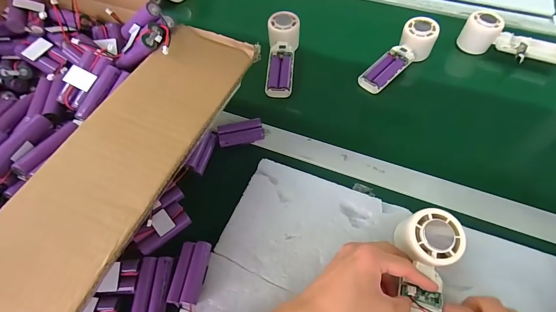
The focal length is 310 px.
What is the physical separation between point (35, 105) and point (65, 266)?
0.722 feet

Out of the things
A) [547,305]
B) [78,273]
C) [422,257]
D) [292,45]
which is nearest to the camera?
[78,273]

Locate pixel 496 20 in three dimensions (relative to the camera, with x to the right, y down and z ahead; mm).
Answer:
(374, -233, 521)

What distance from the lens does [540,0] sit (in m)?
0.61

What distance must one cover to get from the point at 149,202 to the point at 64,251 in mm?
61

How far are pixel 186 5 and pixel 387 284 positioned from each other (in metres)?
0.68

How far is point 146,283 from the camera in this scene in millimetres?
343

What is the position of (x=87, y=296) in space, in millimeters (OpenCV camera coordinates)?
(-128, 94, 208)

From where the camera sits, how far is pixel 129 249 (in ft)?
1.19

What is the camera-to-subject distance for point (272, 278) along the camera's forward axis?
0.34 m

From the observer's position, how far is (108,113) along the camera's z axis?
0.28m

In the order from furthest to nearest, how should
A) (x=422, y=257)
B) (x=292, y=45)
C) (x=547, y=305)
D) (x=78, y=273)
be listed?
(x=292, y=45) → (x=547, y=305) → (x=422, y=257) → (x=78, y=273)

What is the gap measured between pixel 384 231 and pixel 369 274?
0.10 m

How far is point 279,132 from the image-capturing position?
467 mm

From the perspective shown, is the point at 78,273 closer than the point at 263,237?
Yes

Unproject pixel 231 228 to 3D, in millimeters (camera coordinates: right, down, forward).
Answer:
(-58, 90, 382)

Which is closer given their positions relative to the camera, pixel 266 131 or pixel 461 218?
pixel 461 218

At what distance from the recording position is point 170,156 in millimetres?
260

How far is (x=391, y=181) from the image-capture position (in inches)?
16.45

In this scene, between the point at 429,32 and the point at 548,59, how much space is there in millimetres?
205

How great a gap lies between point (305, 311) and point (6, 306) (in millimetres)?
212

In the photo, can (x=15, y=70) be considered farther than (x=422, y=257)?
Yes

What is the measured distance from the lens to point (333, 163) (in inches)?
17.18
